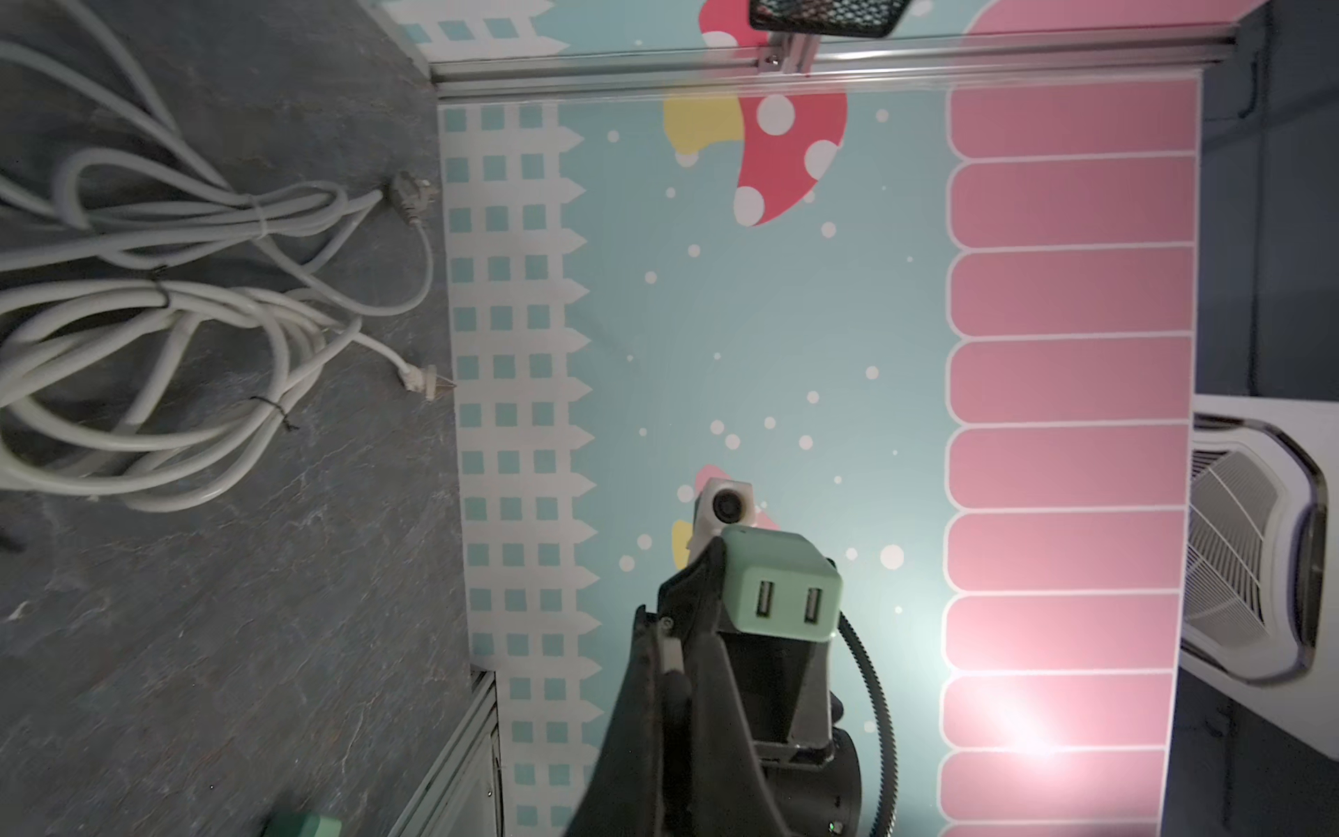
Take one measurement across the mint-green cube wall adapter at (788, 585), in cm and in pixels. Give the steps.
Physical span ≈ 4.6 cm
Edges: (725, 577), (840, 592)
Apparent span = √((840 − 725)² + (592 − 577)²) = 116 px
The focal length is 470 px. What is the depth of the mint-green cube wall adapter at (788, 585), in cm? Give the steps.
Distance from the camera = focal length × physical span / apparent span = 470 × 4.6 / 116 = 18.6 cm
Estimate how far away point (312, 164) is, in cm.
35.9
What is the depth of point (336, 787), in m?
0.365
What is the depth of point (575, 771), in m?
0.656
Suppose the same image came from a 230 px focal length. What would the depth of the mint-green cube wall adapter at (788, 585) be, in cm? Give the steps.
Distance from the camera = focal length × physical span / apparent span = 230 × 4.6 / 116 = 9.1 cm
